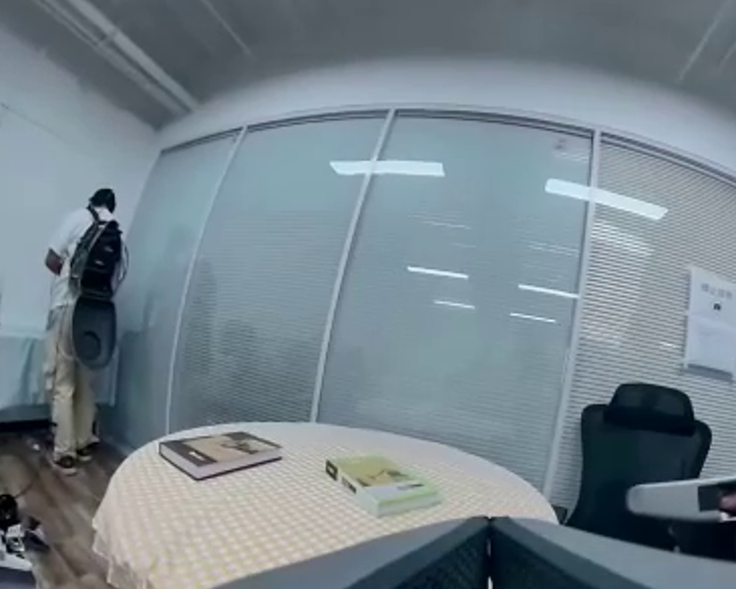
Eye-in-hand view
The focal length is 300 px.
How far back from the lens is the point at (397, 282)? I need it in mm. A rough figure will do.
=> 1413
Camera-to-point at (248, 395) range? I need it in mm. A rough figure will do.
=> 1585
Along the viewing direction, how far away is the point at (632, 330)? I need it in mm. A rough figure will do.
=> 943
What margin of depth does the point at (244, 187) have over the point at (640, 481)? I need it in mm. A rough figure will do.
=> 1365
